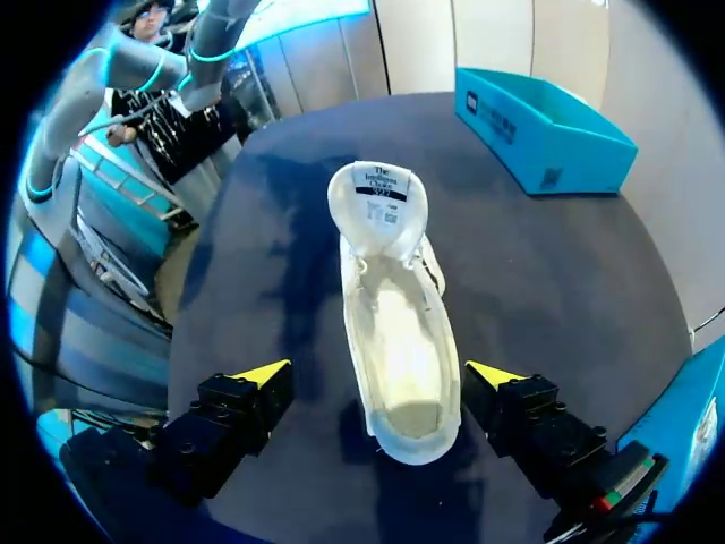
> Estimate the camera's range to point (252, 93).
129 cm
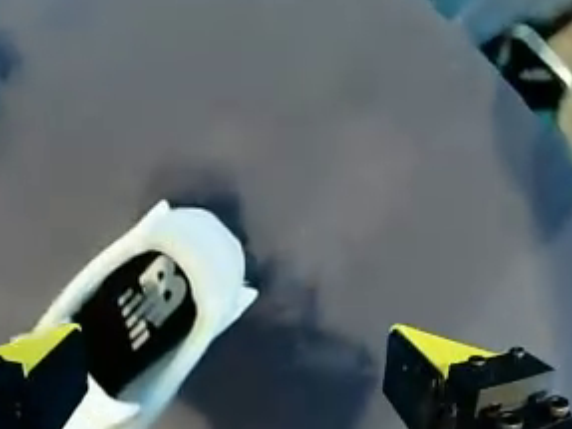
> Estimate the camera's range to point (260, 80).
31 cm
